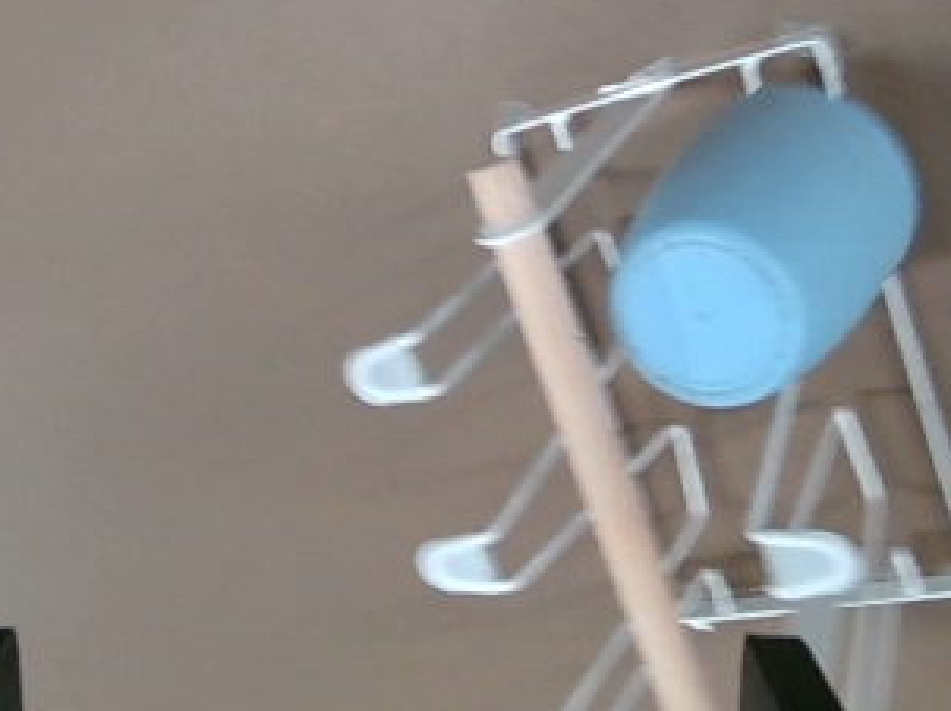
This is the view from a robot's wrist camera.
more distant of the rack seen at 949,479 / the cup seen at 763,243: the rack
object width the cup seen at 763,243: 6.7 cm
